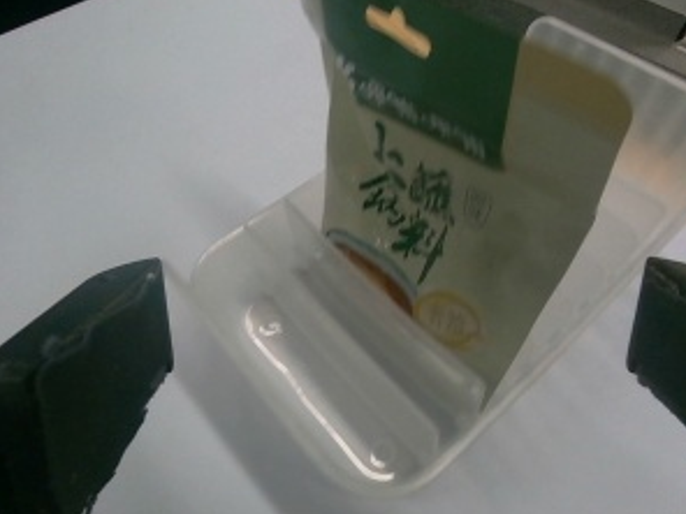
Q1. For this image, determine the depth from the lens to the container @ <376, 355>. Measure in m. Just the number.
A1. 0.261

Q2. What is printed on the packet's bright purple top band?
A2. The band at the top of the packet is green, not purple.

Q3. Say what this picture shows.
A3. It shows a food-style packet with Chinese writing standing in a see-through plastic bin, with dark gripper fingers on either side.

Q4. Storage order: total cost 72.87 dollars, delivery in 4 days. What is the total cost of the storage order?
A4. The total cost is 72.87 dollars.

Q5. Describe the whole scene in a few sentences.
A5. A green and beige packet with Chinese characters on its front stands in a translucent plastic bin on a pale surface. Dark gripper fingers are visible at the left and right edges. The picture is slightly blurry and dimly lit.

